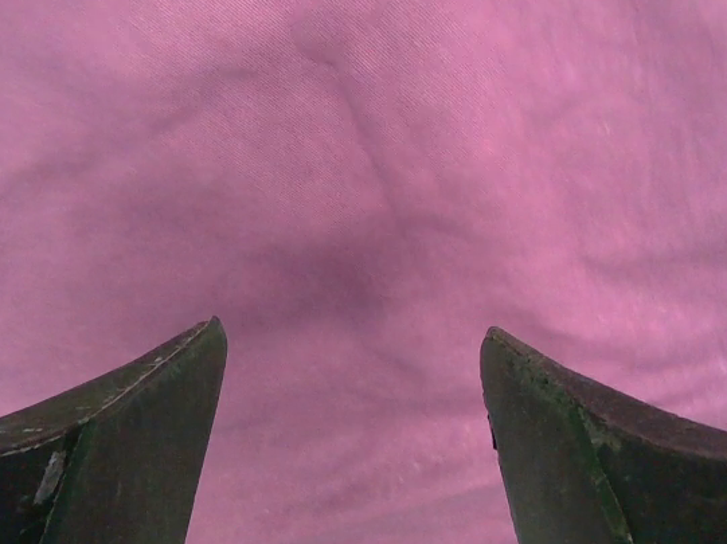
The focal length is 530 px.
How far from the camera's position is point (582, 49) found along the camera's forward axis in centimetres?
15.2

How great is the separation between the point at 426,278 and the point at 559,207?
0.166 ft

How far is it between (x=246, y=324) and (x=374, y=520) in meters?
0.118

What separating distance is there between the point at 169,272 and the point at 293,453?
3.79 inches

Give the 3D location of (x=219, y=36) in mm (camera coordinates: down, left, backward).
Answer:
(-67, 41, -149)

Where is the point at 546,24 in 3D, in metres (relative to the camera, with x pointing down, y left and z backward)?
(-0.070, -0.052, -0.149)

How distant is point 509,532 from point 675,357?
0.115 m

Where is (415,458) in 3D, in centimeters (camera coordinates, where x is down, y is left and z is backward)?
(8.1, -2.3, -22.8)

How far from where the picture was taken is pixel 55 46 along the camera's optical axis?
0.149 m

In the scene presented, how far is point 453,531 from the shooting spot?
249mm

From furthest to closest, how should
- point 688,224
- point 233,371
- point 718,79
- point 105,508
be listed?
point 233,371, point 688,224, point 718,79, point 105,508

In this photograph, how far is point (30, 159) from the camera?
0.544 feet

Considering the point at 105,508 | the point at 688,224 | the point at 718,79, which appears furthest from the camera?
the point at 688,224

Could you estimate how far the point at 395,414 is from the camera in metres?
0.217

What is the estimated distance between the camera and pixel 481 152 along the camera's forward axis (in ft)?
0.547

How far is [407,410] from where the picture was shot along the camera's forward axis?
0.216 m

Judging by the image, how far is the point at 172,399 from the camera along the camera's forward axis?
11.0 centimetres

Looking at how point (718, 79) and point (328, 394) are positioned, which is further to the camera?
point (328, 394)

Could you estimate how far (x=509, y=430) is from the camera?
0.397 feet

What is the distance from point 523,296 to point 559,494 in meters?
0.107

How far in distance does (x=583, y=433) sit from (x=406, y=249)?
10.7cm

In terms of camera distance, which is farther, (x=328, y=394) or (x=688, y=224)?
(x=328, y=394)
